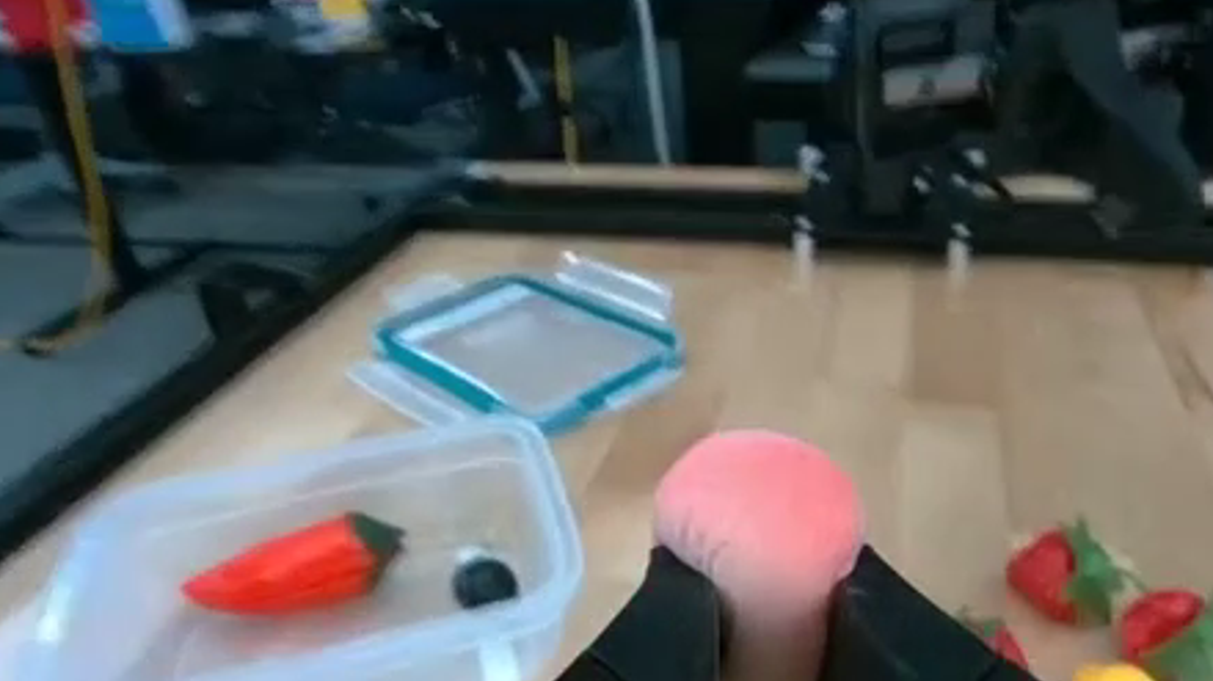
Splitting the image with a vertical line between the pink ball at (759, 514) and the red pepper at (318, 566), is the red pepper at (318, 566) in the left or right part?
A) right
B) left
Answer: B
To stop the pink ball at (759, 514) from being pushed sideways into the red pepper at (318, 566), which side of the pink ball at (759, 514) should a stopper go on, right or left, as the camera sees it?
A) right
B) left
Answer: B
